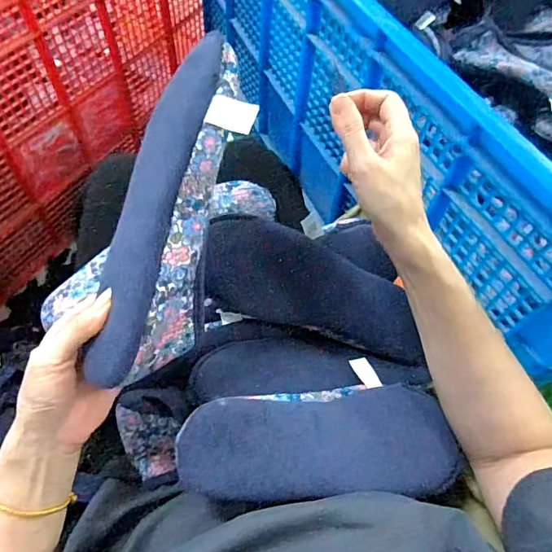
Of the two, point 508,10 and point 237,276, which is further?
point 508,10

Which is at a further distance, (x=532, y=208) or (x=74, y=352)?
(x=532, y=208)

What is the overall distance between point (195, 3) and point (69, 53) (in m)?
0.359

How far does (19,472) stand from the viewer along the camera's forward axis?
12.59 inches

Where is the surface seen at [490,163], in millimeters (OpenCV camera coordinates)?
(204, -107, 434)

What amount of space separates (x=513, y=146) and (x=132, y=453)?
1.401 feet

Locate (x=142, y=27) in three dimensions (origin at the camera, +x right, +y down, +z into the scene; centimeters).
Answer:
(-27.8, -51.7, 94.9)

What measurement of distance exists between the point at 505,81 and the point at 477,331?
2.055 feet

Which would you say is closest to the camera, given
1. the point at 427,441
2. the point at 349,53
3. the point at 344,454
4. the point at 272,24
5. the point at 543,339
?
the point at 344,454

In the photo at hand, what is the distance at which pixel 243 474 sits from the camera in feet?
1.027

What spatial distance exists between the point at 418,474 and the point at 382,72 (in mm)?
422

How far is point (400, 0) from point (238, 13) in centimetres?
29.5

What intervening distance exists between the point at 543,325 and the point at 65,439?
0.427 m

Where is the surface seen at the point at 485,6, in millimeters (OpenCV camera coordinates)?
(405, -521, 882)

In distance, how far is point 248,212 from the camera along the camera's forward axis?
47.8 cm

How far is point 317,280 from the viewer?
462 mm

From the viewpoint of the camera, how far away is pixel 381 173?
34.0 centimetres

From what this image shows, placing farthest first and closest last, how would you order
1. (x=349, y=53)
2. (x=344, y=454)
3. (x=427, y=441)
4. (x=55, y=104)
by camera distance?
(x=55, y=104)
(x=349, y=53)
(x=427, y=441)
(x=344, y=454)

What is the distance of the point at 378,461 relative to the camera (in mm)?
363

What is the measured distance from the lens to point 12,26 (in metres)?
0.714

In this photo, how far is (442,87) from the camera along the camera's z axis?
0.454 metres

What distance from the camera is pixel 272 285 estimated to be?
0.457m

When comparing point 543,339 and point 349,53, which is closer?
point 543,339
